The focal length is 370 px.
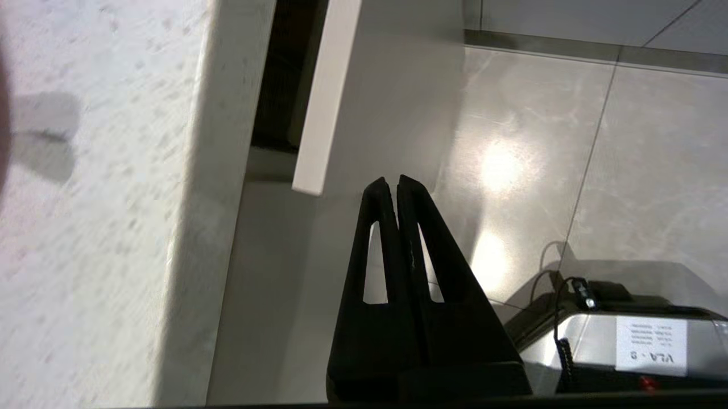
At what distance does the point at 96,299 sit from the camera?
0.17 m

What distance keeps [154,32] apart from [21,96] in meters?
0.08

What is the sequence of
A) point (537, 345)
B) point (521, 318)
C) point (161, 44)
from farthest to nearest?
point (521, 318)
point (537, 345)
point (161, 44)

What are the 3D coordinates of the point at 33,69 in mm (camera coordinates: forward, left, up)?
(176, 157, 68)

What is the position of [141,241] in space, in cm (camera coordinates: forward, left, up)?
(16.0, 9.6, -1.4)

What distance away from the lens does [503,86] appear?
90.9cm

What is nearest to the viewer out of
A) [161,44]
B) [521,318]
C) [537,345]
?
[161,44]

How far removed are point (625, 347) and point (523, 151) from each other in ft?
1.55

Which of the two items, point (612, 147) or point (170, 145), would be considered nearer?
point (170, 145)

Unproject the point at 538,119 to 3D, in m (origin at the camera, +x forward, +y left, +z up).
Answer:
(0.892, -0.427, 0.222)

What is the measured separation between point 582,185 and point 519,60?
0.34 meters

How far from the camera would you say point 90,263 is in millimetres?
169

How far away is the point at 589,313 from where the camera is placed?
655 millimetres

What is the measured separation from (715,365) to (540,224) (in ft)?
1.31

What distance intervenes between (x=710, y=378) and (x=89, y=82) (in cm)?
89.5

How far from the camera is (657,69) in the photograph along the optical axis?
801 mm

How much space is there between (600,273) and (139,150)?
39.42 inches

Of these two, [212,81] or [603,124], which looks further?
[603,124]

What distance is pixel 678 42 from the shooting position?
26.81 inches

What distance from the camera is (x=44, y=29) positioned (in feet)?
0.57

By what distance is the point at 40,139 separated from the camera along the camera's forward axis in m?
0.17

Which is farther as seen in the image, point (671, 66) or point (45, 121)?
point (671, 66)

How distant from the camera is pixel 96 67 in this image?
0.17 m
